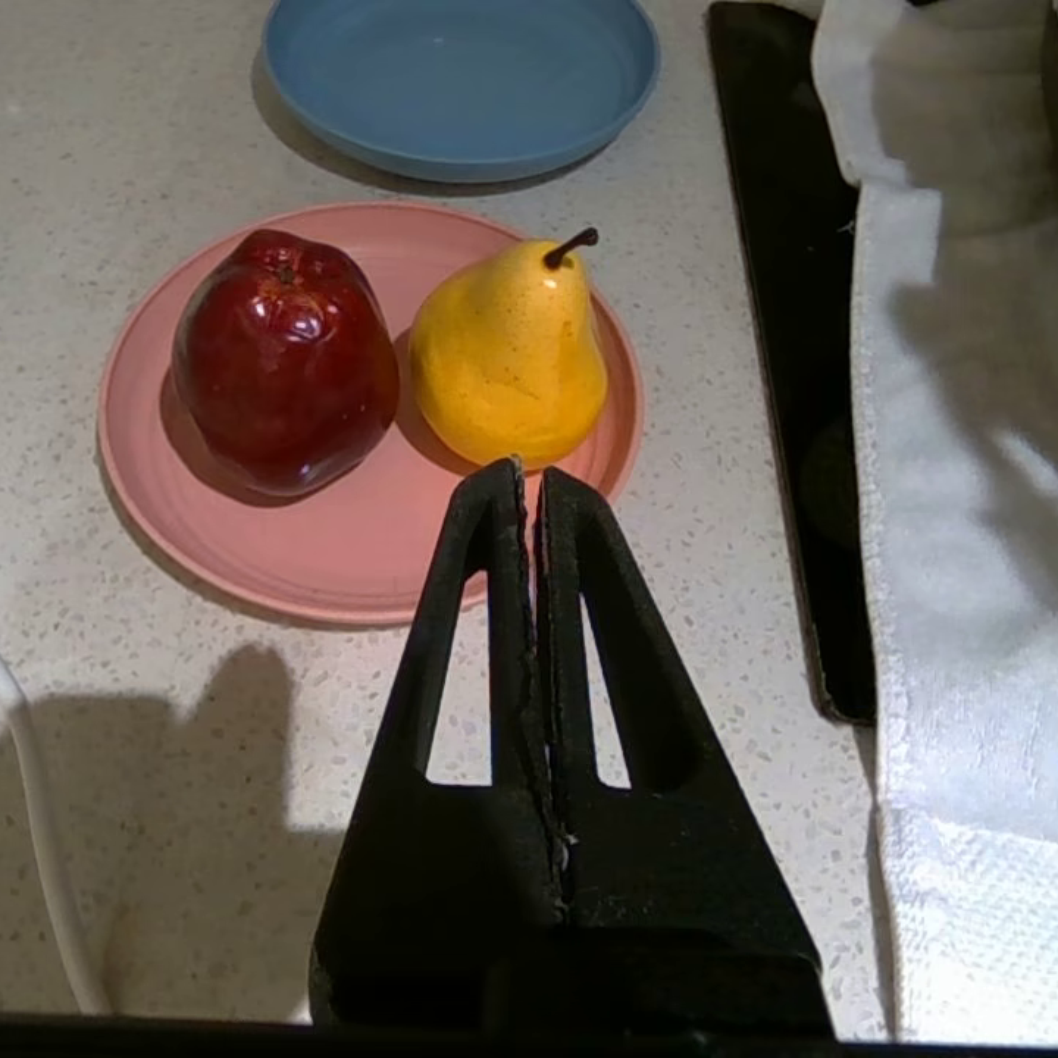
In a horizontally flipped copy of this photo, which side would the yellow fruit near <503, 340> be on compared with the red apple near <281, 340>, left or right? Left
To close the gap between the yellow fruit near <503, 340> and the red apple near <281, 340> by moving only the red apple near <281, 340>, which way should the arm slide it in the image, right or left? Right
